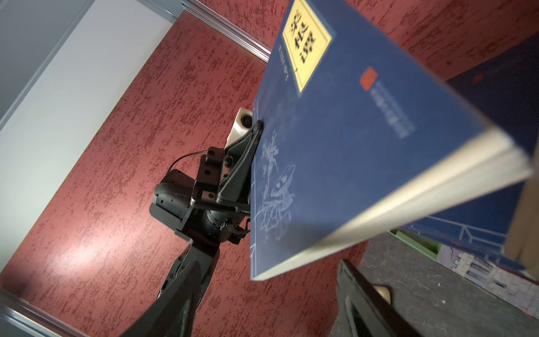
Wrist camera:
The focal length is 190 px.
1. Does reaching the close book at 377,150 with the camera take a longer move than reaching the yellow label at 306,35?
no
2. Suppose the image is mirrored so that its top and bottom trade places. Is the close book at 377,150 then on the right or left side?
right
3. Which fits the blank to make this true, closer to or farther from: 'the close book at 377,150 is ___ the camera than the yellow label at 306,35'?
closer to
